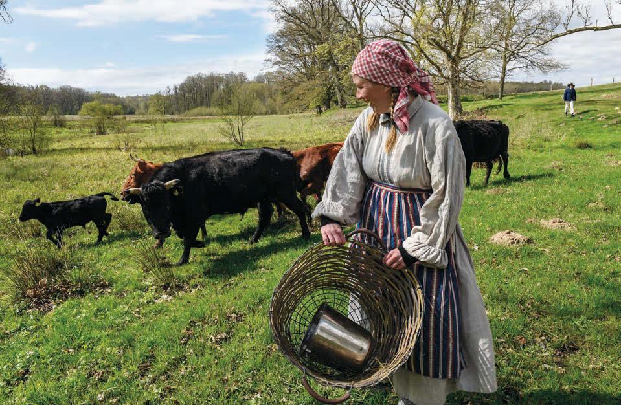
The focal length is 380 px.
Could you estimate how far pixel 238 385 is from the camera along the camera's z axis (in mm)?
3662

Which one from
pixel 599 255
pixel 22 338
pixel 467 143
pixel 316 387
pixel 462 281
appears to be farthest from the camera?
pixel 467 143

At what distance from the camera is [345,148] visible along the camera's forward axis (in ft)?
9.50

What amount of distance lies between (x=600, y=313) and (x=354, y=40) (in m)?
20.5

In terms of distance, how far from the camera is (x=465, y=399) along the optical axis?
3320 mm

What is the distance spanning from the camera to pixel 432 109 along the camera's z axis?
2.49m

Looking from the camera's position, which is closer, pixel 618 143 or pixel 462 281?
pixel 462 281

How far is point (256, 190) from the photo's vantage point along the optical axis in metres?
7.68

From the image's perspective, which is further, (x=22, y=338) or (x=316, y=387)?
(x=22, y=338)

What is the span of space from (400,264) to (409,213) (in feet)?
1.20

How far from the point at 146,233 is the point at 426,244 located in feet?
25.6

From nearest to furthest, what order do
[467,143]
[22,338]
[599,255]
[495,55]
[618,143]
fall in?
[22,338] → [599,255] → [467,143] → [618,143] → [495,55]

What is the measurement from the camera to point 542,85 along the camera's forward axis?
75.6 m

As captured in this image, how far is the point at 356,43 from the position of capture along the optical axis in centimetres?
2355

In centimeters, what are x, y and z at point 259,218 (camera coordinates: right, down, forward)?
(-107, 35, 794)

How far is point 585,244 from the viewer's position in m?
6.09

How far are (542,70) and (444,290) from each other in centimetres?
2976

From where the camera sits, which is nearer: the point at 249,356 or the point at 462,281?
the point at 462,281

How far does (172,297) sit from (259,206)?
300 centimetres

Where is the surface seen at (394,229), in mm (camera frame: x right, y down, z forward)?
(590, 190, 2674)

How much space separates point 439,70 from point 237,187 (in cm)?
1806

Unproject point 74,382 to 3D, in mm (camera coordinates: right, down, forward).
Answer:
(-2382, 1822, 3822)

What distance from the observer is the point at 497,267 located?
553 cm
